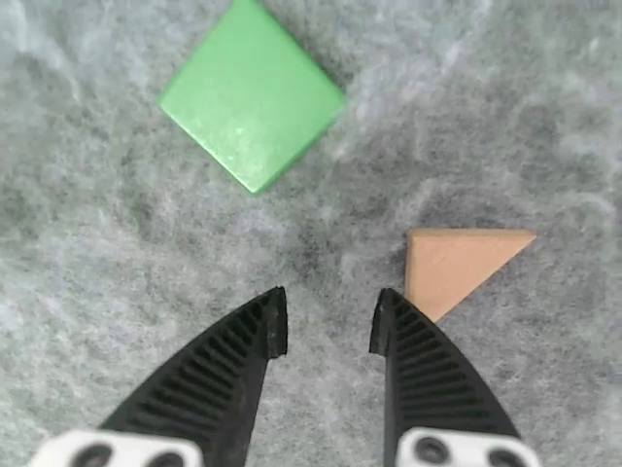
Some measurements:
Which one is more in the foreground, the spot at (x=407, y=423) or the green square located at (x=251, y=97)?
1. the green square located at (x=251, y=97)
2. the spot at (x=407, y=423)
2

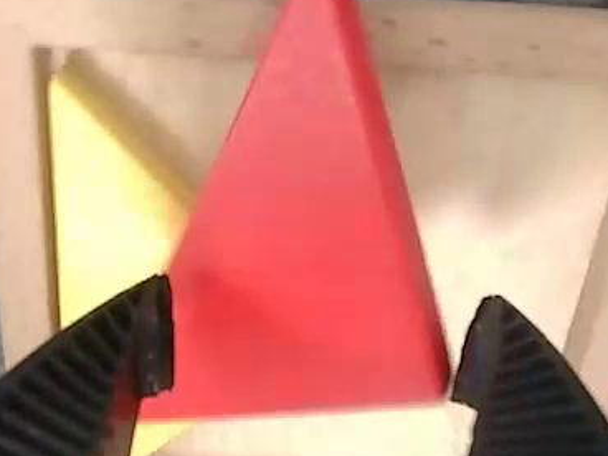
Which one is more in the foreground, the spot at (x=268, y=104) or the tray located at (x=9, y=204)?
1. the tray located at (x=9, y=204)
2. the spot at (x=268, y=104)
2

